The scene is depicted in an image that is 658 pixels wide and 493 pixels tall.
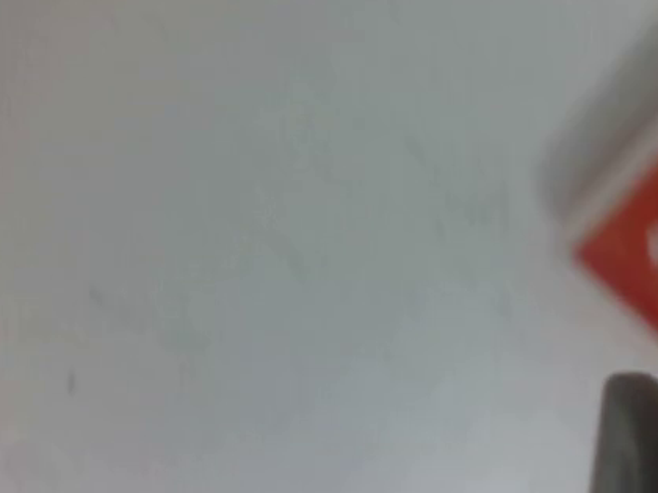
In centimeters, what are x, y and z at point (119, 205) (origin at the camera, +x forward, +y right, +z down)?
(24.7, -5.4, -1.1)

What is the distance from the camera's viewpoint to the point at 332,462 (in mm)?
258

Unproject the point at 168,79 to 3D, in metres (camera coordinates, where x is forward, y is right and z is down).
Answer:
(0.239, -0.040, -0.042)

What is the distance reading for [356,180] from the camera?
0.241m

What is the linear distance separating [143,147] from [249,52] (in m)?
0.037

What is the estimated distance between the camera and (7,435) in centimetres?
26.4

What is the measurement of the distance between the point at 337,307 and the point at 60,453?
3.50 inches

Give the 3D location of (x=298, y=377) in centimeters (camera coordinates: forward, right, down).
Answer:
(25.3, -0.8, 3.5)

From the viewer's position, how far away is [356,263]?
0.245 m

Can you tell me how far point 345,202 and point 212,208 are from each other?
0.035 metres

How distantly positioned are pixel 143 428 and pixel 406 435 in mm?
72

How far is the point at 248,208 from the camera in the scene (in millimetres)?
244

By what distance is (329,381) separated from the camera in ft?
0.830

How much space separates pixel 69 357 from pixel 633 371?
15.0 cm

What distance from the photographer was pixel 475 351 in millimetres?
248

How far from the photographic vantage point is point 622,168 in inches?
8.68

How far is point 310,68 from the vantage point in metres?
0.236
